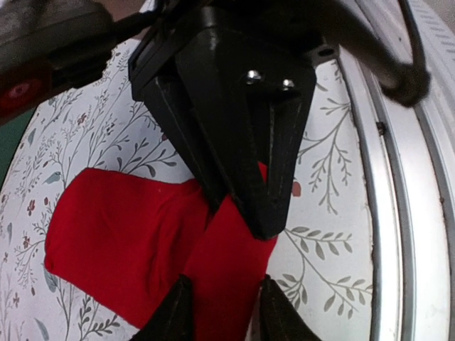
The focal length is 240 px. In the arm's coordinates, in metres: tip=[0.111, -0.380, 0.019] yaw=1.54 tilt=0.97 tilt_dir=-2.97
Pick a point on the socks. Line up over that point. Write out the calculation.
Socks: at (121, 242)
Where the gripper would land: (226, 289)
Offset right in the picture ≈ -0.069 m
Offset up in the picture ≈ 0.024 m
Picture right, in the arm's axes = (cos(yaw), sin(yaw)) = (cos(1.54), sin(1.54)) = (0.031, 1.000)
Picture up, in the arm's axes = (-sin(yaw), cos(yaw)) = (-1.000, 0.031)
Move = offset right × picture right + offset up × picture up = -0.069 × (0.031, 1.000) + 0.024 × (-1.000, 0.031) = (-0.026, -0.068) m
Target = tip + move = (0.111, -0.380) + (-0.026, -0.068) = (0.085, -0.448) m
Distance to move = √((-0.026)² + (-0.068)²) = 0.073 m
Lined up before the move (within 0.02 m)? 0.073 ≥ 0.02, so no
